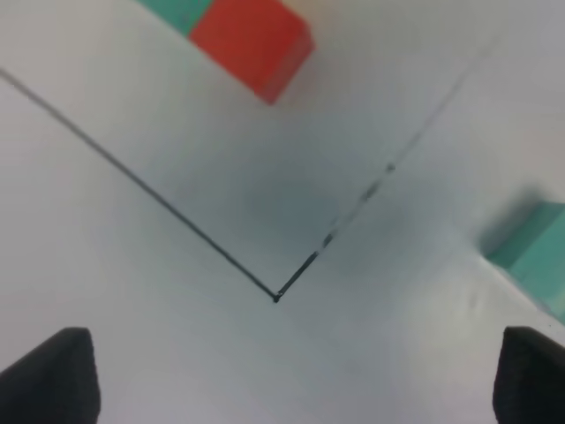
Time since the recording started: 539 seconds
Quick one: depth of the spot at pixel (428,122) (millimetres)? Number only.
Answer:
279
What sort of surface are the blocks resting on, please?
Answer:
A smooth, pale surface
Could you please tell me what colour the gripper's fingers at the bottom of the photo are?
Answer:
The gripper's fingers are black.
Give me the direct distance from the teal cube at (535,255) to the spot at pixel (428,122). Report lengths in millimetres. Number only.
Answer:
83
Quick check: how far is the spot at pixel (402,319) from the spot at pixel (396,110) (millimetres)? Number only.
Answer:
111
How far is the spot at pixel (381,215) away from the spot at pixel (525,163) (millimetres)? Number only.
Answer:
75
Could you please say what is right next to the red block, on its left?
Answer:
A teal block
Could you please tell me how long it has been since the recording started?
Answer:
539 seconds
